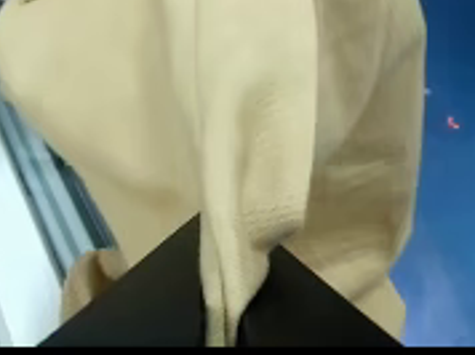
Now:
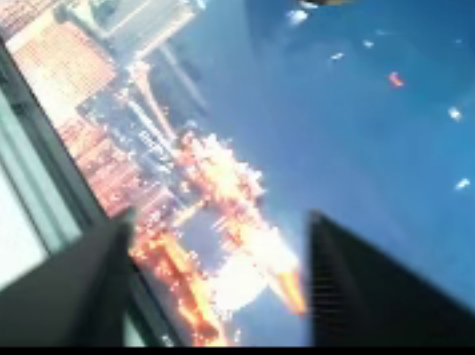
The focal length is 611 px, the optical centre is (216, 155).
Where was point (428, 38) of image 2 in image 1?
[450, 56]
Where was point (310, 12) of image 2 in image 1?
hidden
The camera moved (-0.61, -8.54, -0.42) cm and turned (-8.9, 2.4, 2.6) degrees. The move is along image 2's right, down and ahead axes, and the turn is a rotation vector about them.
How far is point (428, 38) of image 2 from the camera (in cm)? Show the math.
In image 1: (450, 56)
Lens distortion: small
Without the rotation = (450, 56) rotated by (8.9, -2.4, -2.6) degrees = (423, -53)
Shift in y = -53 - 38 = -91 px
Pixels from centre = -53 - 155 = -208 px
Depth = (focal length * move down - pixels from centre * move ahead) / shift = (611 * (-8.54) - (-208) * (-0.42)) / (-91) = (-5217.94 - 87.36) / (-91) = -5305.3 / (-91) = 58.3 cm
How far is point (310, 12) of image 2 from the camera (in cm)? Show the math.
In image 1: hidden, so can't triangulate
Depth by eye ~ 63.1 cm
